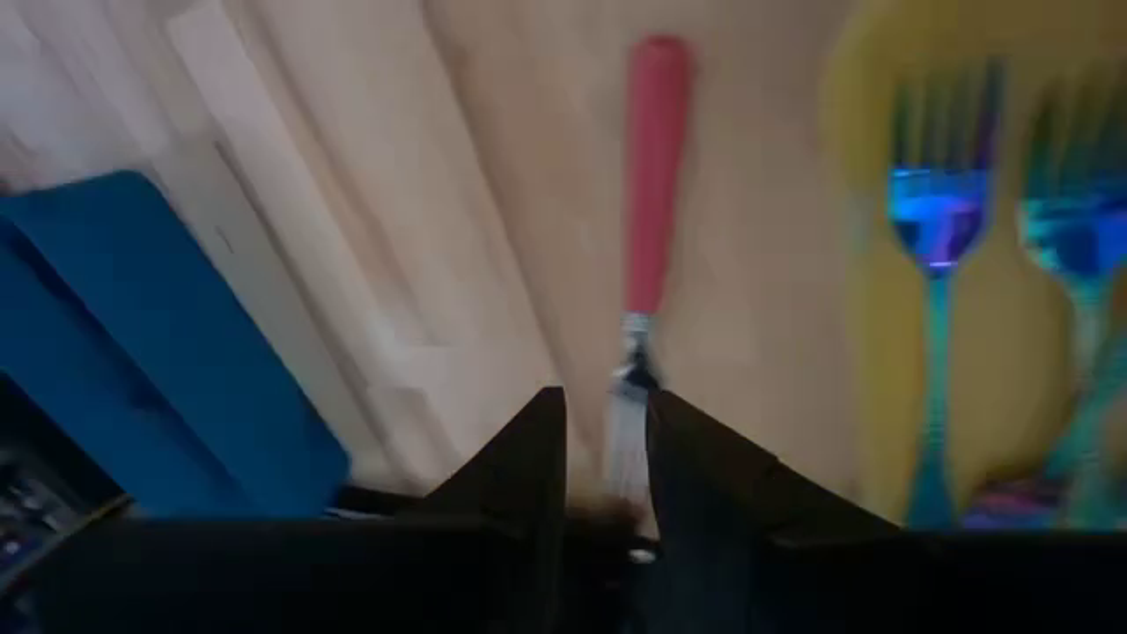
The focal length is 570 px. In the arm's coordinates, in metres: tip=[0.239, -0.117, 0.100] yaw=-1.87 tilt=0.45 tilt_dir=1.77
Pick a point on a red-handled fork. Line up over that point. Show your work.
Red-handled fork: pixel (652, 176)
Where the gripper would land: (726, 215)
Gap right in the image ≈ -0.026 m
Gap up in the image ≈ 0.013 m
Image right, in the arm's axes = (cos(yaw), sin(yaw)) = (cos(-1.87), sin(-1.87)) = (-0.295, -0.956)
Image up, in the arm's axes = (-sin(yaw), cos(yaw)) = (0.956, -0.295)
Move = gap right × image right + gap up × image up = -0.026 × (-0.295, -0.956) + 0.013 × (0.956, -0.295) = (0.020, 0.021) m
Target = tip + move = (0.239, -0.117) + (0.020, 0.021) = (0.259, -0.096) m
Length of the move = √(0.020² + 0.021²) = 0.029 m
Lined up already (within 0.02 m)? 0.029 ≥ 0.02, so no
